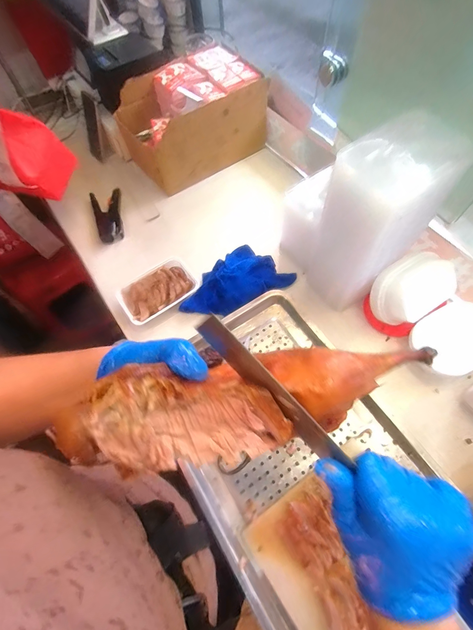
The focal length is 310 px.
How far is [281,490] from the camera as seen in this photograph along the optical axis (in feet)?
1.609

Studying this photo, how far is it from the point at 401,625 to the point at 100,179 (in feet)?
3.393

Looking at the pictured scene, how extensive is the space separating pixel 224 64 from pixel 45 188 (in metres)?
0.530

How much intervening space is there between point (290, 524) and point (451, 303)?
19.43 inches

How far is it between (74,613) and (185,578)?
171mm

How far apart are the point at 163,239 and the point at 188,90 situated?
34.0 cm

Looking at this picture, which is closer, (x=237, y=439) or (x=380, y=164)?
(x=237, y=439)

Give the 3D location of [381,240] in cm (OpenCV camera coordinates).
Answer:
(21.5, -11.0, 45.6)

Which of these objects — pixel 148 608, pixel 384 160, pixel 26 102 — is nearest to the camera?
pixel 148 608

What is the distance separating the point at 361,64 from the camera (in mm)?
541

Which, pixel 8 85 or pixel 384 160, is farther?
pixel 8 85

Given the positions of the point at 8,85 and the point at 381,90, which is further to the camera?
the point at 8,85

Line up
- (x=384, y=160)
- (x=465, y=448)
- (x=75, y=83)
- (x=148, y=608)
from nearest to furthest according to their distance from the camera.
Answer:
(x=148, y=608) → (x=384, y=160) → (x=465, y=448) → (x=75, y=83)

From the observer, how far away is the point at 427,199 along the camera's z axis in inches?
16.03

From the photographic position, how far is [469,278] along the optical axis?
23.59 inches

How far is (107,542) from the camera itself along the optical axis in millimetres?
222

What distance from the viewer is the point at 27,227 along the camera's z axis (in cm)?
107.9

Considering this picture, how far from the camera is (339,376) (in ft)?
0.756

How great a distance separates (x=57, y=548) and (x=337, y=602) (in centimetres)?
40.0

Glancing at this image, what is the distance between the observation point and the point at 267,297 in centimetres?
62.2

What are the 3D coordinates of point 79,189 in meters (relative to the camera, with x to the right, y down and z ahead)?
(-0.443, -0.355, 0.868)

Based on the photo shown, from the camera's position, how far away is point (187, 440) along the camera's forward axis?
232mm

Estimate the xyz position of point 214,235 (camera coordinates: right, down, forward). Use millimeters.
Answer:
(-58, -211, 813)
